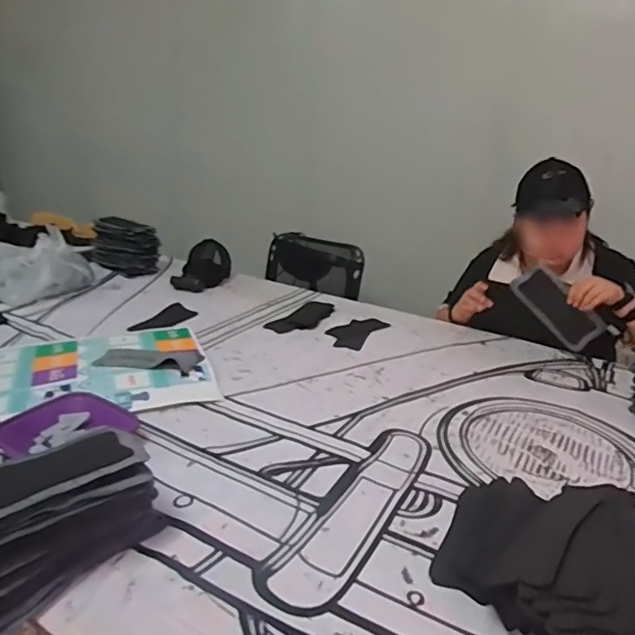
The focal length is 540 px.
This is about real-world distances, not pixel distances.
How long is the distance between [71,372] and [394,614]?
867 millimetres

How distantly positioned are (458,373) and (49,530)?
2.941 ft

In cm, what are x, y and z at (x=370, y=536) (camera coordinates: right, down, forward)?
(7.4, 30.6, 75.5)

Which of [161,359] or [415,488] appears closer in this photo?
[415,488]

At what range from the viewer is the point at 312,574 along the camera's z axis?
0.684 m

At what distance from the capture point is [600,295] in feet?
4.248

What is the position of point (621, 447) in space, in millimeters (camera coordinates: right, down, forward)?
(553, 237, 998)

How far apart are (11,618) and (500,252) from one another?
1489mm

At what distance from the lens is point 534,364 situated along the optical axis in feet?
4.403

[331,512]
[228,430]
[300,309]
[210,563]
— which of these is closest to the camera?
[210,563]

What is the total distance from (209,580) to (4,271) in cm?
134.2

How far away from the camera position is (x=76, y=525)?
636mm

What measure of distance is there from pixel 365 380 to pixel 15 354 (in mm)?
859

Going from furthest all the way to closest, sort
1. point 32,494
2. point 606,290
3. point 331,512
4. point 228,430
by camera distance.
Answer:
point 606,290 > point 228,430 > point 331,512 > point 32,494

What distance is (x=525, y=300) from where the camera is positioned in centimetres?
136.7

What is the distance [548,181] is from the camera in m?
1.407

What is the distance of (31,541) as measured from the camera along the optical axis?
0.608 meters

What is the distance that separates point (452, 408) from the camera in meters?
1.092

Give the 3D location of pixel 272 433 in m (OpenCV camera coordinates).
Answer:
(-0.082, 0.212, 0.980)

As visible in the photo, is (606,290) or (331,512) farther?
(606,290)

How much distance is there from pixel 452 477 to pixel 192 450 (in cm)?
43.7

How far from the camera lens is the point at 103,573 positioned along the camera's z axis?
2.229 feet

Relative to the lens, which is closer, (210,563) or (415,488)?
(210,563)
